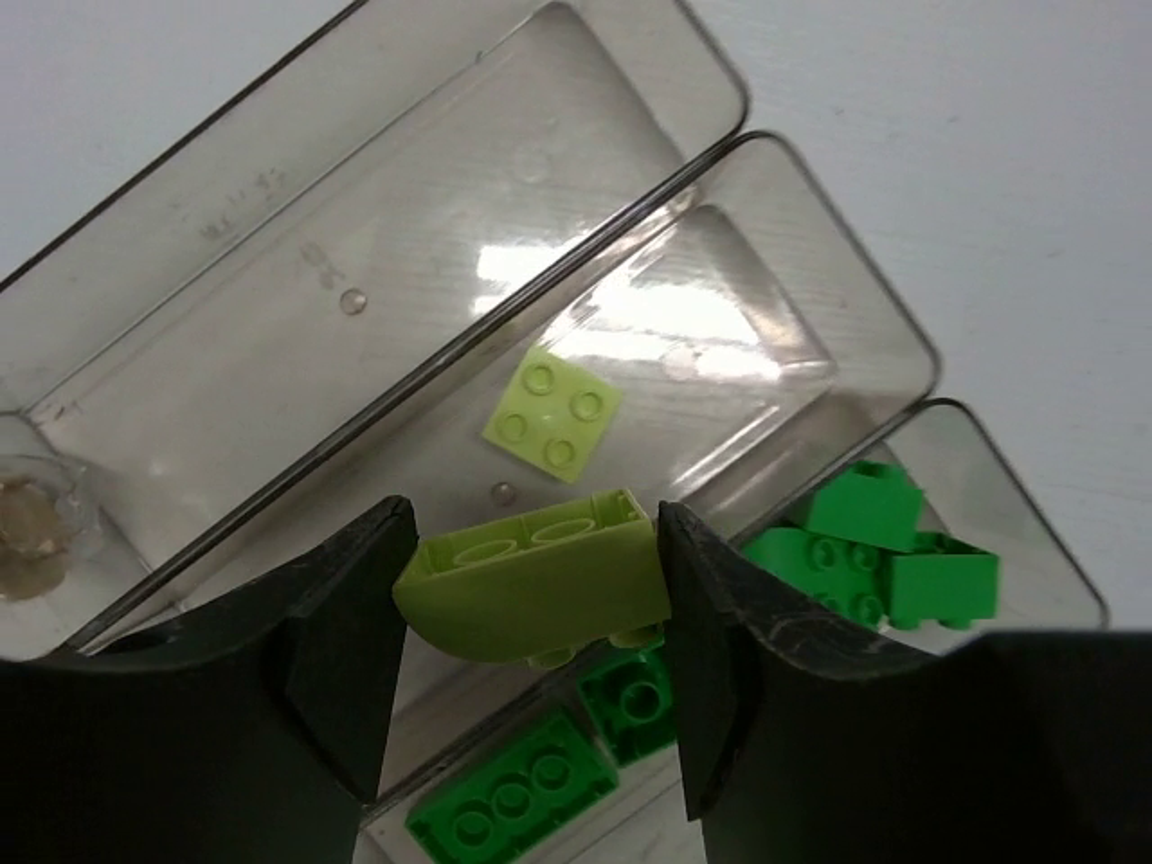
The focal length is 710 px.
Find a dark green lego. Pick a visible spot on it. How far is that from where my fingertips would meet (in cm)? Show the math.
Where the fingertips would meet: at (537, 518), depth ~ 14.9 cm
Dark green lego: at (625, 697), depth ~ 21.3 cm
Forward = object depth - fingertip depth = 21.3 - 14.9 = 6.4 cm
Right of the fingertips ~ 2.4 cm
Down from the fingertips ~ 6.1 cm
Total distance = sqrt(forward**2 + right**2 + down**2) = sqrt(6.4**2 + 2.4**2 + 6.1**2) = 9.2 cm
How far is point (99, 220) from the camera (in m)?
0.168
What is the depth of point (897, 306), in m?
0.230
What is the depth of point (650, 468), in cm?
23.2
